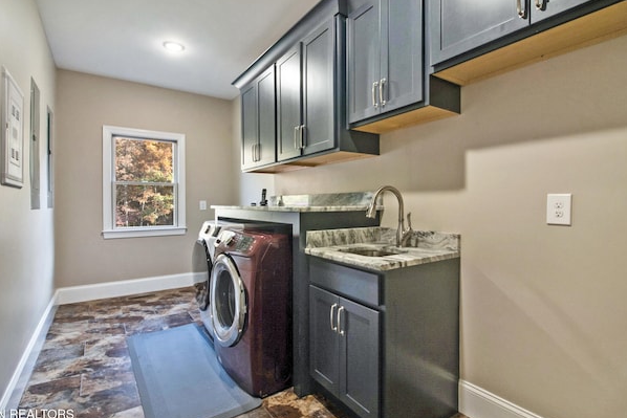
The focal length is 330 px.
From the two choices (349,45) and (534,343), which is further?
(349,45)

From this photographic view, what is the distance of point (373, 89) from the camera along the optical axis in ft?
6.10

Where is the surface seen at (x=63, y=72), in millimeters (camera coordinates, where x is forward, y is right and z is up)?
(3628, -2743, 1494)

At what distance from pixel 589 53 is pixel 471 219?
84 cm

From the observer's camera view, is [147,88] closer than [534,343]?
No

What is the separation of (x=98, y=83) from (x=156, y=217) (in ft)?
5.53

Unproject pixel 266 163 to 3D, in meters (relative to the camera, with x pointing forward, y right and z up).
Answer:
(3.02, -0.43, 0.41)

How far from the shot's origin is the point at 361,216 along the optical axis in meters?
2.22

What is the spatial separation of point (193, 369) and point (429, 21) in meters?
2.47

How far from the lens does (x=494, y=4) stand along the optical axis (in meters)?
1.29

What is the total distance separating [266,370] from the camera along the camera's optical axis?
6.29 ft

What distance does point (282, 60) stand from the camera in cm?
266

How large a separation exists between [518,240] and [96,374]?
2624mm

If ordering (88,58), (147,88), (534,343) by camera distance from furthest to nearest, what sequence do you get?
(147,88)
(88,58)
(534,343)

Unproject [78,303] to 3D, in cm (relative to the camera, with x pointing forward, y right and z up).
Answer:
(366, -262, -105)

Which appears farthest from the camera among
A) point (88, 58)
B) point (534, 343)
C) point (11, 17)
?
point (88, 58)

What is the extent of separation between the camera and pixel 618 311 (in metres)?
1.26

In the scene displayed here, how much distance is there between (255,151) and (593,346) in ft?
9.05

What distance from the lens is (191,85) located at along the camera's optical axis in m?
4.11

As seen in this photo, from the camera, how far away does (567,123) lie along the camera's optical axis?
4.54 ft

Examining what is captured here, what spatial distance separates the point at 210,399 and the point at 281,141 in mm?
1896

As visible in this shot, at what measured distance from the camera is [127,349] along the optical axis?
98.8 inches

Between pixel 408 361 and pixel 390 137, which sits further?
pixel 390 137
